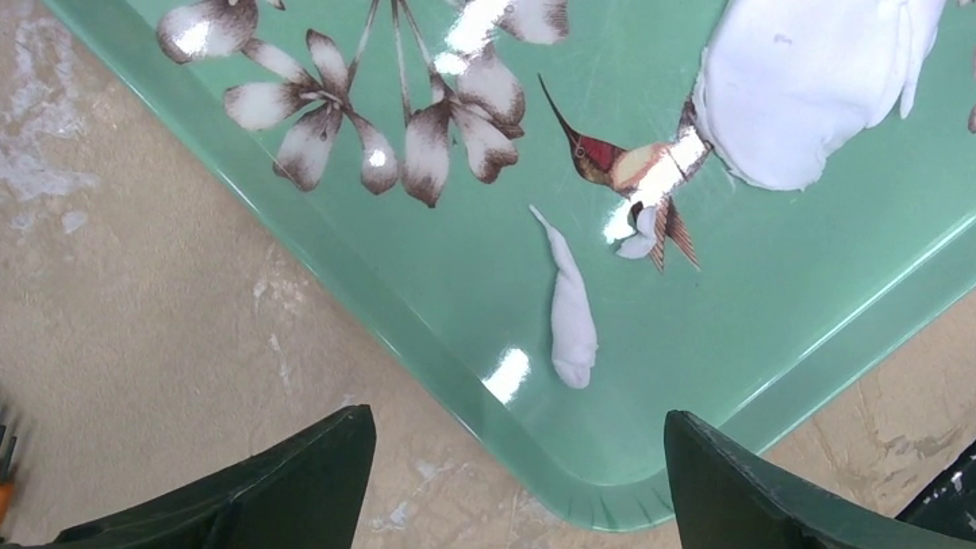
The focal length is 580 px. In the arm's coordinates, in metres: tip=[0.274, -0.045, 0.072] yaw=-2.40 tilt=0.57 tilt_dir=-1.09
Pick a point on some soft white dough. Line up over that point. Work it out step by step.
Soft white dough: pixel (811, 61)
Going straight down, the gripper lands at: (495, 348)
Error right in the image ≈ 0.104 m
Error up in the image ≈ 0.097 m
Image right, in the arm's axes = (cos(yaw), sin(yaw)) = (cos(-2.40), sin(-2.40)) = (-0.737, -0.675)
Image up, in the arm's axes = (-sin(yaw), cos(yaw)) = (0.675, -0.737)
Move = error right × image right + error up × image up = 0.104 × (-0.737, -0.675) + 0.097 × (0.675, -0.737) = (-0.011, -0.142) m
New position = tip + move = (0.274, -0.045) + (-0.011, -0.142) = (0.263, -0.187) m
Length of the move = √((-0.011)² + (-0.142)²) = 0.142 m
Lined up already (within 0.02 m)? 0.142 ≥ 0.02, so no
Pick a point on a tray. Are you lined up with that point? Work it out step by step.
Tray: pixel (736, 341)
Going straight down, the gripper lands at: (495, 348)
Error right in the image ≈ 0.094 m
Error up in the image ≈ -0.002 m
Image right, in the arm's axes = (cos(yaw), sin(yaw)) = (cos(-2.40), sin(-2.40)) = (-0.737, -0.675)
Image up, in the arm's axes = (-sin(yaw), cos(yaw)) = (0.675, -0.737)
Move = error right × image right + error up × image up = 0.094 × (-0.737, -0.675) + (-0.002) × (0.675, -0.737) = (-0.071, -0.062) m
New position = tip + move = (0.274, -0.045) + (-0.071, -0.062) = (0.203, -0.107) m
Length of the move = √((-0.071)² + (-0.062)²) = 0.094 m
Lined up (within 0.02 m)? 0.094 ≥ 0.02, so no
